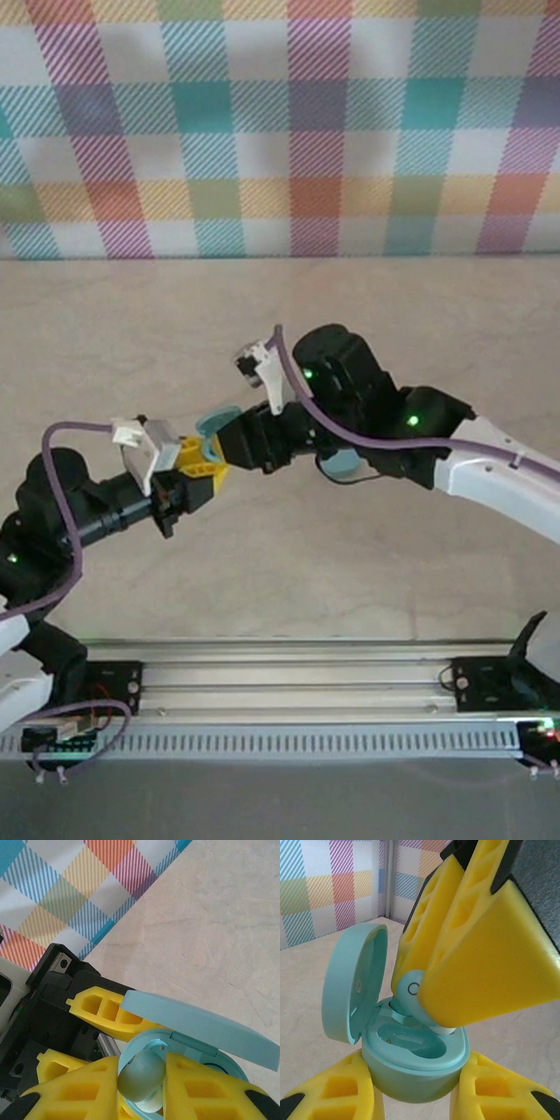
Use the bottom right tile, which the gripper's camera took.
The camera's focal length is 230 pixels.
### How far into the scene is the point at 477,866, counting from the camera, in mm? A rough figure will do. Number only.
68

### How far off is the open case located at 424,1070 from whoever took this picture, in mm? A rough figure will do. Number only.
66

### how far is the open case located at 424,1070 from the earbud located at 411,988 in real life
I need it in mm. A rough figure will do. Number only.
25

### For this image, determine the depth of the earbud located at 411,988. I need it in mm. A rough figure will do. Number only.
73

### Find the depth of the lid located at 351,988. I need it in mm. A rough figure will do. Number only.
60

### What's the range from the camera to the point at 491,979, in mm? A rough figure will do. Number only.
59

